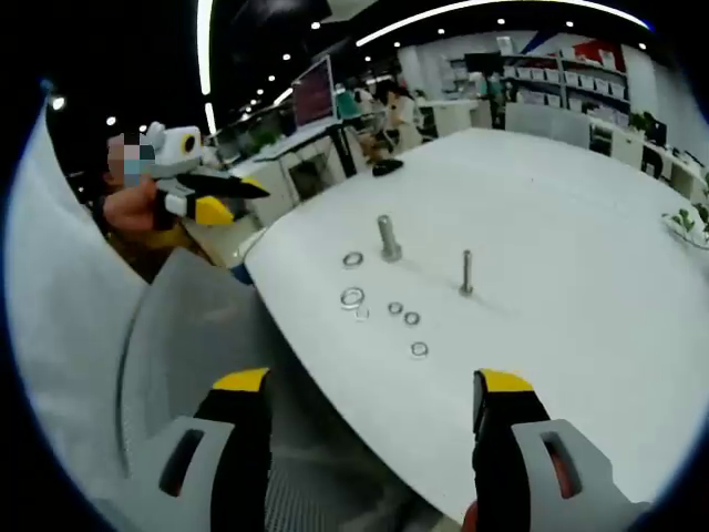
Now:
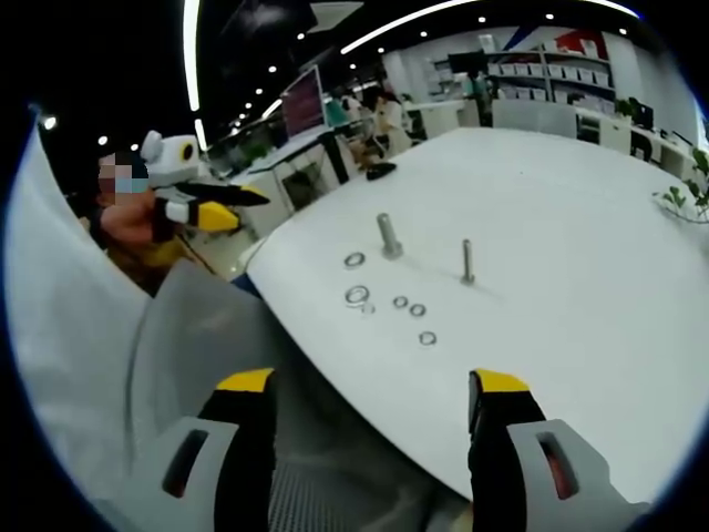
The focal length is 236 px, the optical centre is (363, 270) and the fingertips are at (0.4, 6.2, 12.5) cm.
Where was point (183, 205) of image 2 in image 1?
[181, 198]
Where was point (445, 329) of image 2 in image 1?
[439, 340]
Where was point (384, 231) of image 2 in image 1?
[384, 233]
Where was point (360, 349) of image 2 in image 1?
[352, 355]
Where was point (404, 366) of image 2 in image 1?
[395, 376]
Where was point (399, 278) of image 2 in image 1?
[396, 283]
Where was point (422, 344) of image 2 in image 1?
[413, 355]
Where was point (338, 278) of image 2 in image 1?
[335, 278]
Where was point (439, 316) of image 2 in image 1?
[433, 327]
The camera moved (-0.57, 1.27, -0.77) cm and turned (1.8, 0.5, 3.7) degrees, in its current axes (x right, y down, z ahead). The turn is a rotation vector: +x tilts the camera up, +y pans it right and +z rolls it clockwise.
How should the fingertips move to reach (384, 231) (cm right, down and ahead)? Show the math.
Match in image 1: (384, 233)
Lens distortion: small
With the camera's turn undone = (384, 233) rotated by (-1.8, -0.5, -3.7) degrees = (380, 239)
Disparity in y = 239 − 231 = 8 px, too small to triangulate
Estimated depth ≈ 33.2 cm
Right of the camera ≈ 3.1 cm
Down from the camera ≈ -5.6 cm
From the fingertips = (right, down, depth) − fingertips = (3.1, -5.6, 33.2) − (0.4, 6.2, 12.5) = (2.7, -11.8, 20.7) cm
Between the fingers? no
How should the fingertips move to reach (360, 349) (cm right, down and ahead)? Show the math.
Match in image 1: (352, 355)
Lens distortion: small
With the camera's turn undone = (352, 355) rotated by (-1.8, -0.5, -3.7) degrees = (356, 364)
Disparity in y = 364 − 349 = 15 px
Pixels from centre = 364 − 270 = 94 px
Depth = (focal length × move down − pixels from centre × move ahead) / disparity = (236 × 1.27 − 94 × (-0.77)) / 15 = (299.72 − (-72.38)) / 15 = 372.1 / 15 = 24.8 cm
Right of the camera ≈ -0.3 cm
Down from the camera ≈ 8.7 cm
From the fingertips = (right, down, depth) − fingertips = (-0.3, 8.7, 24.8) − (0.4, 6.2, 12.5) = (-0.7, 2.5, 12.3) cm
Between the fingers? no
